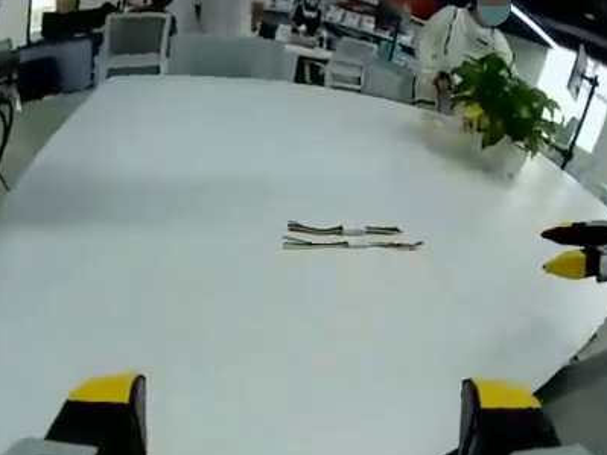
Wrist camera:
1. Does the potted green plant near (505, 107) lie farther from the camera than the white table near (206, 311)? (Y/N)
Y.
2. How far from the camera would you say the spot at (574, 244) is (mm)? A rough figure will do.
282 mm.
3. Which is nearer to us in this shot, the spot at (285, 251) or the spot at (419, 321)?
The spot at (419, 321).
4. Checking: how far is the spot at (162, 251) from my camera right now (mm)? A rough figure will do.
303 mm.
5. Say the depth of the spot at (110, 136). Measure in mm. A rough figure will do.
496 mm.
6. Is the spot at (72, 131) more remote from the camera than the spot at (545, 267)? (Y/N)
Y.
